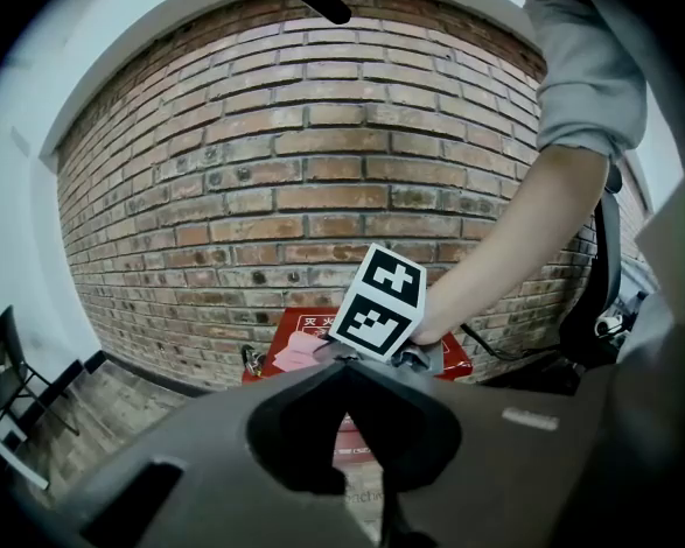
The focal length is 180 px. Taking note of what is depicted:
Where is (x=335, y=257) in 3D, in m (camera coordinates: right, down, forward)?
(-0.016, -0.038, 0.396)

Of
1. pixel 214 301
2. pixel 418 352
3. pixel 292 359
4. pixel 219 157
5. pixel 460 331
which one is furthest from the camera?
pixel 460 331

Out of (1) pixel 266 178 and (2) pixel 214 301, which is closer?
(1) pixel 266 178

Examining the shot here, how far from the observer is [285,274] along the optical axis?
0.407m

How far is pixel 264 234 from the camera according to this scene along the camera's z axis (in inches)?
14.69

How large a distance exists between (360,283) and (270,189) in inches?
12.79

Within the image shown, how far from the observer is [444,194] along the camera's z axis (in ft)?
1.150

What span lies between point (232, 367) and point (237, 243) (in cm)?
46.2

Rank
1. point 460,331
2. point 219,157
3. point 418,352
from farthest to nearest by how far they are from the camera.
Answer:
1. point 460,331
2. point 219,157
3. point 418,352

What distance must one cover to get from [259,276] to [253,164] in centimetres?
25.9

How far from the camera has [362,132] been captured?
1.006 feet

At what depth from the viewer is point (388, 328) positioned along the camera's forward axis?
0.471ft

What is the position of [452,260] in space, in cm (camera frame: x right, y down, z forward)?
(27.7, -3.5, 40.4)

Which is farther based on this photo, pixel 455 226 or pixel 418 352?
pixel 455 226

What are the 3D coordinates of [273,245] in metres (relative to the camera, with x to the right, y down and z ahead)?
(-0.157, -0.066, 0.383)

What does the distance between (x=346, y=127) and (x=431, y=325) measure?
1.278 ft

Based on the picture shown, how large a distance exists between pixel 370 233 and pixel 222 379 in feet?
2.510

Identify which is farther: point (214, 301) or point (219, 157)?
point (214, 301)

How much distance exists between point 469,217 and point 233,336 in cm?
73.3

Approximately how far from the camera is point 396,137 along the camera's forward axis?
310 millimetres

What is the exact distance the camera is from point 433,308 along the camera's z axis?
0.538ft

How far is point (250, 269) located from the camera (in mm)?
401

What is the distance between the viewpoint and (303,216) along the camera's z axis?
0.364 m
